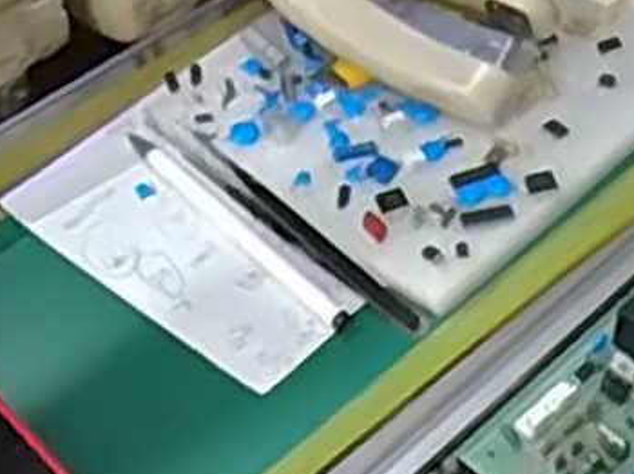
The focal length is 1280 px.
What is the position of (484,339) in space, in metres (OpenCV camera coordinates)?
(0.057, 0.035, 0.435)

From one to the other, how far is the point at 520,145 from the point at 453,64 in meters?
0.040

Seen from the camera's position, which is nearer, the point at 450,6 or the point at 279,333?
the point at 279,333

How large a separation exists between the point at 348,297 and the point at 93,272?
94 mm

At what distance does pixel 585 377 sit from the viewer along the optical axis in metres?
0.433

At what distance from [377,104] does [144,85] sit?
0.094 metres

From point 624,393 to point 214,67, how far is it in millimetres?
211

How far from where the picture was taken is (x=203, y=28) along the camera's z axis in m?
0.532

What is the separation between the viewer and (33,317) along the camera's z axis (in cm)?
46.1

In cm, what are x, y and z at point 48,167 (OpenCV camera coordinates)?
(-10.2, -2.6, 50.4)

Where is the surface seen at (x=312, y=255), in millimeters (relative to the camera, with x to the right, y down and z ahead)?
(-1, 7, 462)

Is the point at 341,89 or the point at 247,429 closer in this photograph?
the point at 247,429

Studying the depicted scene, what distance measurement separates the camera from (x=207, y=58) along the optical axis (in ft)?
1.726

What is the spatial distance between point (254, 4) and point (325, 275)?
5.33 inches

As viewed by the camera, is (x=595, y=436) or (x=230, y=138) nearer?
(x=595, y=436)

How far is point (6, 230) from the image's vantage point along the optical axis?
0.486m

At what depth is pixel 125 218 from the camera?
48.8 cm

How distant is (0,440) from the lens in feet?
1.330

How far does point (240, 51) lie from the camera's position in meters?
0.527

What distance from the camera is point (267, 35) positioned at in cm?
53.1

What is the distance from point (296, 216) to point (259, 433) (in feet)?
0.290
